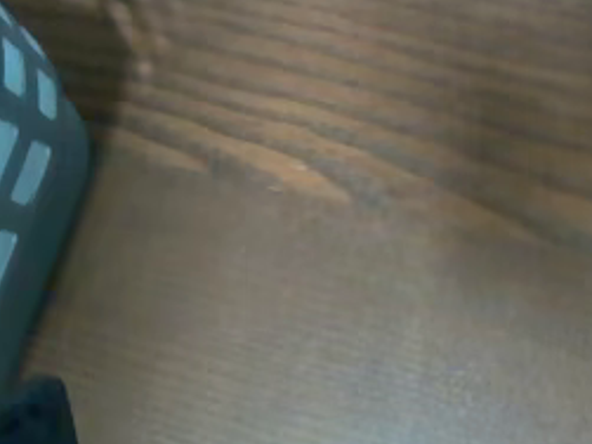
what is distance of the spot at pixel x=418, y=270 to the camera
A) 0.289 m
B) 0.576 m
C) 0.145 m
A
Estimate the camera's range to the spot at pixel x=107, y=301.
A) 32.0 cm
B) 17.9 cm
A
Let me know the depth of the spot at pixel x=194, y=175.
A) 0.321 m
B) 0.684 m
A
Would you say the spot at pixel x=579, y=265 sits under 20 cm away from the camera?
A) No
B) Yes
A
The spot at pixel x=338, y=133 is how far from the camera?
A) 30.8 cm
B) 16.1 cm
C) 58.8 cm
A
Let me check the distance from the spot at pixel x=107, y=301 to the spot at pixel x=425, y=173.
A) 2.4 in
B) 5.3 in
B
